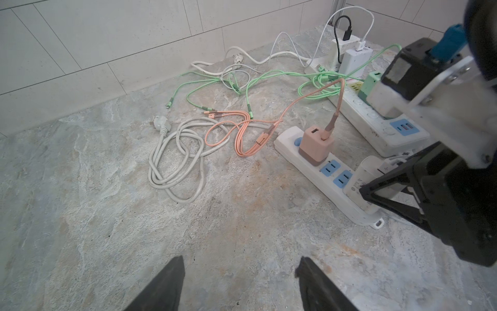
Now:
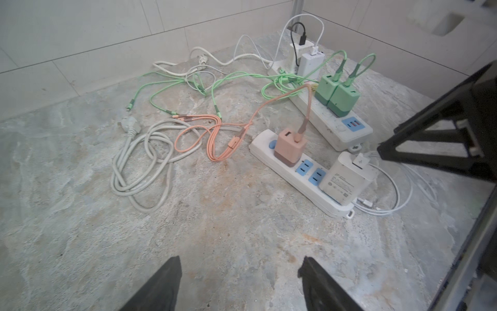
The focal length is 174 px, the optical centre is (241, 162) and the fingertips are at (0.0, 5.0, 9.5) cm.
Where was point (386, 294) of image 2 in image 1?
out of view
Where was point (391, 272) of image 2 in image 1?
[449, 301]
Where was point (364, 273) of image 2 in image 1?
[414, 297]
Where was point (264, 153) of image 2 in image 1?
[288, 150]
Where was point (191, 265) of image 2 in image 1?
[222, 261]
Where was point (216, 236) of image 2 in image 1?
[247, 235]
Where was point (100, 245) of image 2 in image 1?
[140, 231]
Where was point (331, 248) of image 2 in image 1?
[373, 263]
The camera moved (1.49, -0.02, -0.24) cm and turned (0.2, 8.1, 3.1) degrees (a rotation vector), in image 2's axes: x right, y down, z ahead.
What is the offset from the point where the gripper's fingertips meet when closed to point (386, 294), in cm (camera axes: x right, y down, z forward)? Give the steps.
Match in image 1: out of view, so can't triangulate
Estimated depth ≈ 21.7 cm
Right of the camera ≈ 18.2 cm
Down from the camera ≈ 15.4 cm
Offset = (right, down, depth) - fingertips = (18.2, 15.4, 21.7) - (0.0, 5.0, 9.5) = (18.2, 10.4, 12.2) cm
Between the fingers? no
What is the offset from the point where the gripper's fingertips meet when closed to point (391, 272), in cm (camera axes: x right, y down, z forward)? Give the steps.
Match in image 1: (449, 301)
Lens distortion: small
With the camera's turn undone = (449, 301) rotated by (-0.2, -8.1, -3.1) degrees = (404, 273)
Parallax in x = 404 - 391 = 13 px
Pixels from centre = 404 - 241 = 163 px
Depth = (focal length * move right - pixels from centre * move ahead) / parallax = (174 * 1.49 - 163 * (-0.24)) / 13 = (259.26 - (-39.12)) / 13 = 298.38 / 13 = 23.0 cm
Right of the camera ≈ 20.0 cm
Down from the camera ≈ 13.6 cm
Offset = (right, down, depth) - fingertips = (20.0, 13.6, 23.0) - (0.0, 5.0, 9.5) = (20.0, 8.6, 13.5) cm
Between the fingers? no
